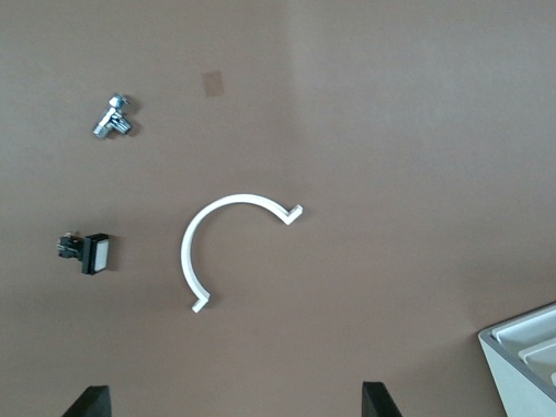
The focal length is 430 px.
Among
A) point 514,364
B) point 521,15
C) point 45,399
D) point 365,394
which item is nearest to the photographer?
point 365,394

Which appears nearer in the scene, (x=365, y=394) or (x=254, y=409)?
(x=365, y=394)

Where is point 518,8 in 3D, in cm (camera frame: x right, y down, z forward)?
(29.1, -24.2, 53.4)

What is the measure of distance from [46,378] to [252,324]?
1.026 feet

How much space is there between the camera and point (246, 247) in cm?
57.0

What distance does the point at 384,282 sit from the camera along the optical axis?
1.904ft

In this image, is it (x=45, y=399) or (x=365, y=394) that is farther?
(x=45, y=399)

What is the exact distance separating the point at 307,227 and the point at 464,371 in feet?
1.02

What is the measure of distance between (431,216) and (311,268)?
0.17 m

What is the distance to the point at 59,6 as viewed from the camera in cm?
52.3

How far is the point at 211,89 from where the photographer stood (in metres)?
0.54

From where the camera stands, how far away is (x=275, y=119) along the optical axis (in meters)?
0.55

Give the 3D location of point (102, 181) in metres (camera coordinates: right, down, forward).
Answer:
(-0.231, -0.035, 0.554)

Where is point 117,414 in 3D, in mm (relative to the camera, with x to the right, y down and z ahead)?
(-236, 303, 600)

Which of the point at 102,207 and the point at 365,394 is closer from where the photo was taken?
the point at 365,394

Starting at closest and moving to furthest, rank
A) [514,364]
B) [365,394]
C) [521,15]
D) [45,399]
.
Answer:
[365,394]
[514,364]
[521,15]
[45,399]

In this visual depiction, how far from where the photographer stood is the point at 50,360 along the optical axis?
58.7 cm

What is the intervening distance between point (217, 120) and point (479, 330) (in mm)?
461

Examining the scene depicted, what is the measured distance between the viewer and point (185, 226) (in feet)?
1.85

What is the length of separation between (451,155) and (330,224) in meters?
0.18

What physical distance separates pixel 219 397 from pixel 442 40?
22.21 inches

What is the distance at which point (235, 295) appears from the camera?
0.58 m

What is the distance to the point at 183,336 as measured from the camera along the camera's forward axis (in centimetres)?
58.6
